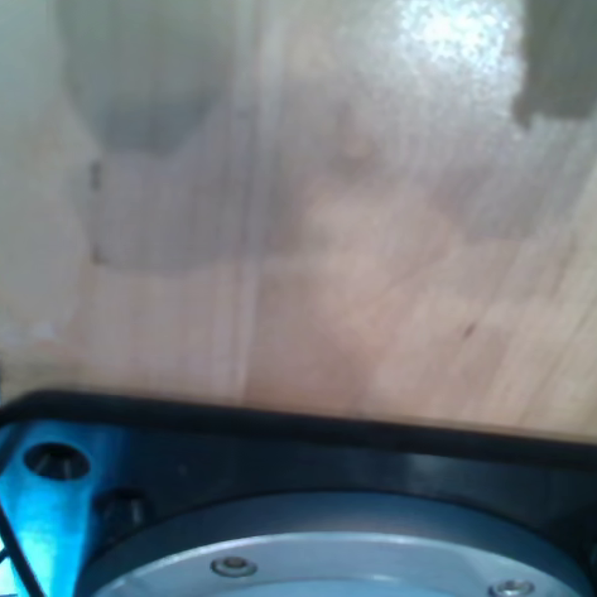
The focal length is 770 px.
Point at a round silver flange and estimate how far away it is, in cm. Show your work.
Pixel: (357, 545)
Edge pixels: (129, 545), (548, 545)
Size in pixels = 548 − 129 = 419 px
True size ≈ 8.0 cm
Distance = focal length × true size ÷ size in pixels = 770 × 8.0 ÷ 419 = 14.7 cm
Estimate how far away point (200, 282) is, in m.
0.118
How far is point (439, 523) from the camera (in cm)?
13.9
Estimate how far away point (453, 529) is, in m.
0.139
